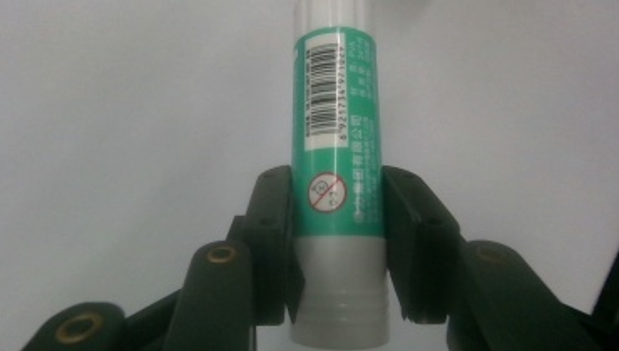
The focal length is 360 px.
How far does the camera sit from the glue stick at (x=340, y=132)?
A: 8.1 cm
B: 5.0 cm
Answer: A
The point at (x=618, y=14) farther than the point at (x=225, y=66) by?
A: 4.2 cm
B: 2.9 cm
Answer: A
Please tell me whether the point at (x=169, y=7) or the point at (x=15, y=313) is farther from the camera.
A: the point at (x=15, y=313)
B: the point at (x=169, y=7)
Answer: B
Please compute the straight-line distance between the point at (x=221, y=97) and the glue stick at (x=340, y=132).
A: 12.4 cm
B: 6.3 cm
Answer: A
Estimate depth: the point at (x=221, y=97).
A: 2.1 cm
B: 4.4 cm
C: 18.9 cm
D: 9.1 cm
Answer: C
From this vantage point, how far off is the point at (x=159, y=74)?
A: 18.9 cm
B: 31.1 cm
Answer: A
